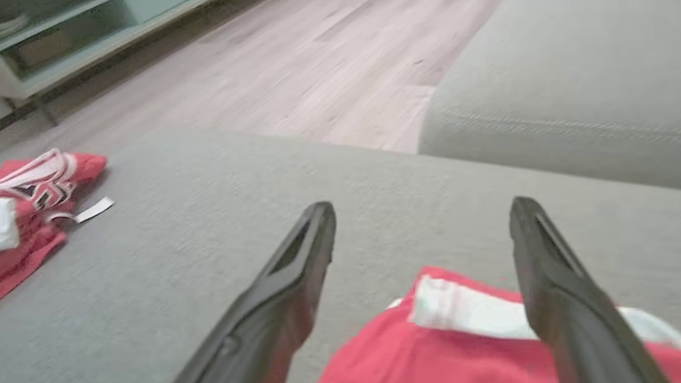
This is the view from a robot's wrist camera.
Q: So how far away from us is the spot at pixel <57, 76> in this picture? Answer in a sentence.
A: The z-distance from the camera to the spot at pixel <57, 76> is 1908 mm.
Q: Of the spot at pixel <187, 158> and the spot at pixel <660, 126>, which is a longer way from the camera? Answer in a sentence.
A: Measured from the camera, the farther of the spot at pixel <187, 158> and the spot at pixel <660, 126> is the spot at pixel <187, 158>.
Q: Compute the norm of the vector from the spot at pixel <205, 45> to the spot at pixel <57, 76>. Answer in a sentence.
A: The estimated distance from the spot at pixel <57, 76> to the spot at pixel <205, 45> is 627 mm.
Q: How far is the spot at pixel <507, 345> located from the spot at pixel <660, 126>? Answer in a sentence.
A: As the crow flies, the spot at pixel <507, 345> to the spot at pixel <660, 126> is 320 mm.
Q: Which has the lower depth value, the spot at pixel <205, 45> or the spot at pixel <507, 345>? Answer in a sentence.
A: Checking the spot at pixel <205, 45> against the spot at pixel <507, 345>, the one with less depth is the spot at pixel <507, 345>.
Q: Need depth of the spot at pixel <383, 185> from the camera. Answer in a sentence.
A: The distance between the lens and the spot at pixel <383, 185> is 356 mm.
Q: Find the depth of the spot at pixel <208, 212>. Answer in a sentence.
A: The spot at pixel <208, 212> has a depth from the camera of 399 mm.
